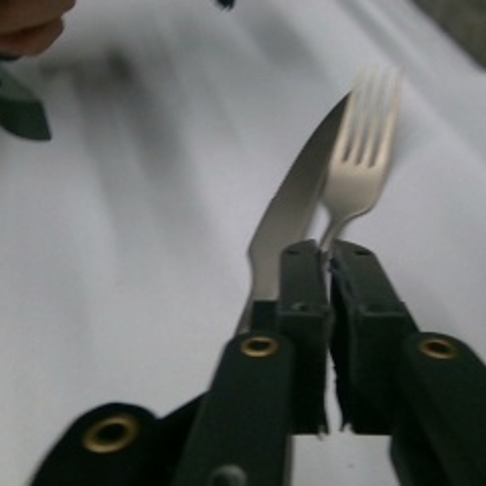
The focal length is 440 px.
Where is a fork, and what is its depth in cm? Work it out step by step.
Location: (361, 156)
Edges: (333, 154), (387, 171)
Apparent size = sqrt((387 - 333)^2 + (171 - 154)^2) = 57 px
Real size ≈ 2.4 cm
Depth = focal length * real size / apparent size = 440 * 2.4 / 57 = 18.5 cm
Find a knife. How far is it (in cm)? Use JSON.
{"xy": [284, 225], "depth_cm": 17.8}
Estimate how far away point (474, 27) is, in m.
0.19
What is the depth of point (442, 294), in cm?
15.3
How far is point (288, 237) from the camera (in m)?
0.17
